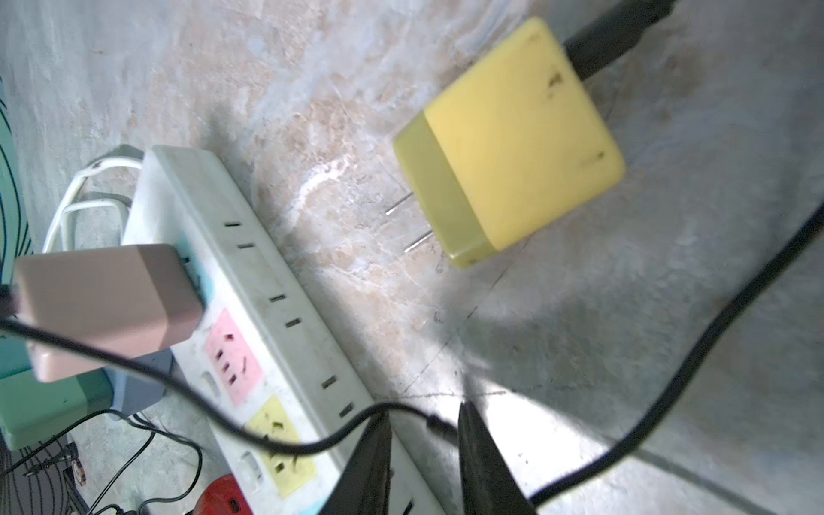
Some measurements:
**up or down, tool frame, gripper line to the yellow adapter located at <508, 142>, how far
In mm, please.**
up by 80 mm

**hmm, the yellow adapter located at <508, 142>... left of my hand or right?**
right

**Is the gap between the fingertips and the strip smaller than 200 mm?**
yes

**Using the camera on my hand, how far up or down is the pink adapter located at <107, 307> from where I point, in mm?**
up by 22 mm

**Is the pink adapter located at <107, 307> positioned to the left or right of the gripper in this frame?**
left

**How far forward is the pink adapter located at <107, 307>, measured from the fingertips along where the gripper points, in mm?**
26 mm

